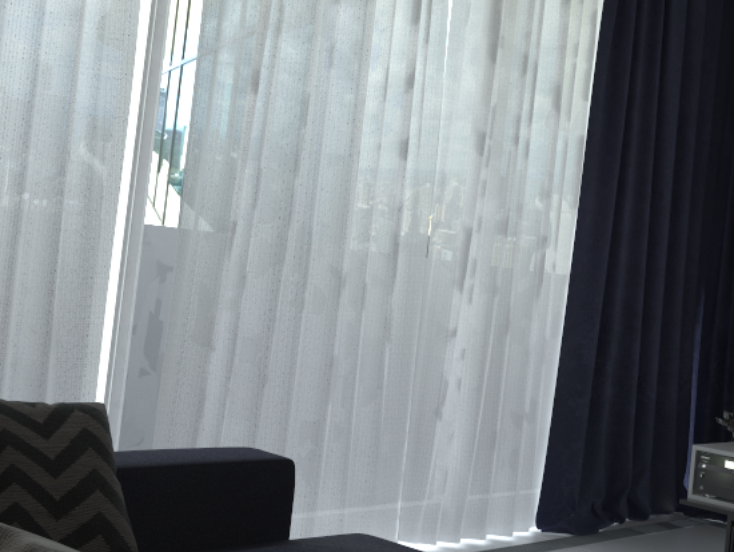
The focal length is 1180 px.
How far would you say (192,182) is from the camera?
3.44 m

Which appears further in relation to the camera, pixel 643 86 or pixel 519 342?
pixel 643 86

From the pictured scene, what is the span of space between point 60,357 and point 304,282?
0.86 meters

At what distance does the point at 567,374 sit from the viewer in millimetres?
4933

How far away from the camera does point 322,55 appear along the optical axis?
12.5ft

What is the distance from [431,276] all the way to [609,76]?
1.39 metres

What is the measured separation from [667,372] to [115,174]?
10.2 feet

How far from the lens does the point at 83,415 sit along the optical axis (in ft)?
8.21

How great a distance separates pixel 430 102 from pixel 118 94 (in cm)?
129

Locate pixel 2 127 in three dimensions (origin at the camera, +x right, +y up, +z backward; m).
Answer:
(-0.96, 0.39, -3.09)

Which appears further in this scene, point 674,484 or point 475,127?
point 674,484

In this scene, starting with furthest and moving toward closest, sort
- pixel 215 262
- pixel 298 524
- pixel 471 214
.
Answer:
pixel 471 214 > pixel 298 524 > pixel 215 262

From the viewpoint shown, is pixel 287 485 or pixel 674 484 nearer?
pixel 287 485

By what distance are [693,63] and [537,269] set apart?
4.89 ft

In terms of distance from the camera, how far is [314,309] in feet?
12.8

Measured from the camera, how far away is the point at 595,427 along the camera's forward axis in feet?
16.8

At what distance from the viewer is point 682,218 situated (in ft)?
17.9

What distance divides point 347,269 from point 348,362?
0.31 metres

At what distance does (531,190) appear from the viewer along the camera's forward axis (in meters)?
4.70

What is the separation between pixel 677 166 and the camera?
5465mm

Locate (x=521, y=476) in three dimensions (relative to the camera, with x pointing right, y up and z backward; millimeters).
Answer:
(622, -804, -4804)

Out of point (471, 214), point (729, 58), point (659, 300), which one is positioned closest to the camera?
point (471, 214)

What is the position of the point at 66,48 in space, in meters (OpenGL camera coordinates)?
(-0.81, 0.61, -3.14)
